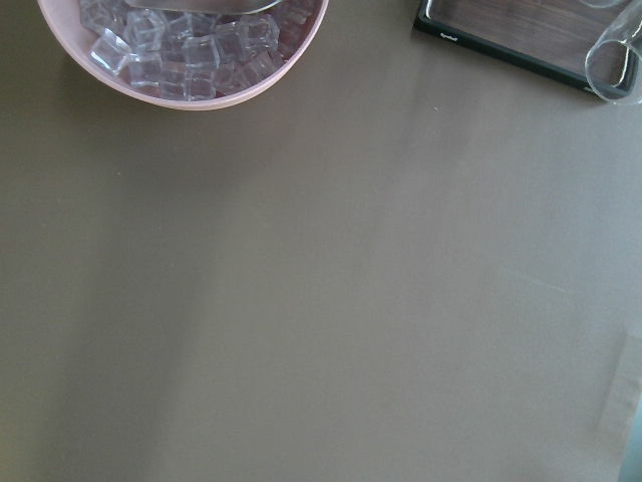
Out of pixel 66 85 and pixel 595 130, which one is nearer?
pixel 66 85

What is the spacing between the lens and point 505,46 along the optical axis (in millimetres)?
424

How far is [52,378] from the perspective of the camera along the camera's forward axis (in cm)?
39.0

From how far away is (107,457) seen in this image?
393mm

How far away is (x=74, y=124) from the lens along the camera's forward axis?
1.289ft

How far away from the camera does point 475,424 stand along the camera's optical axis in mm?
425

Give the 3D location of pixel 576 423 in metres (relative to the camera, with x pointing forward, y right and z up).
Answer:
(0.435, 0.239, -0.173)

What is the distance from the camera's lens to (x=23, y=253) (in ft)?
1.273

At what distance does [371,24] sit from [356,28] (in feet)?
0.047

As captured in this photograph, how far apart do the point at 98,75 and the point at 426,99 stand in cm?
27.1

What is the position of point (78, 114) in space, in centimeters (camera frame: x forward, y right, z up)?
(39.3, -20.7, 10.6)

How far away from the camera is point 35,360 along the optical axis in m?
0.388

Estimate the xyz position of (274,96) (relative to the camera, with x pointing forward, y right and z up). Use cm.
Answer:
(41.0, -4.2, 12.6)

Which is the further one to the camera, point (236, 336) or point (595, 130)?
point (595, 130)

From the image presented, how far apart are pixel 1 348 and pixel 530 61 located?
1.724 ft

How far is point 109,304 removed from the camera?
395mm

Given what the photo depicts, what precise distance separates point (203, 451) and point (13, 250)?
9.20 inches

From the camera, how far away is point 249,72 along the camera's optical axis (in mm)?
351

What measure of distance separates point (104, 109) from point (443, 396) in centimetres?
39.1

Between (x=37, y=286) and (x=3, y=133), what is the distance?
0.132m

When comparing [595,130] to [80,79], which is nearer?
[80,79]
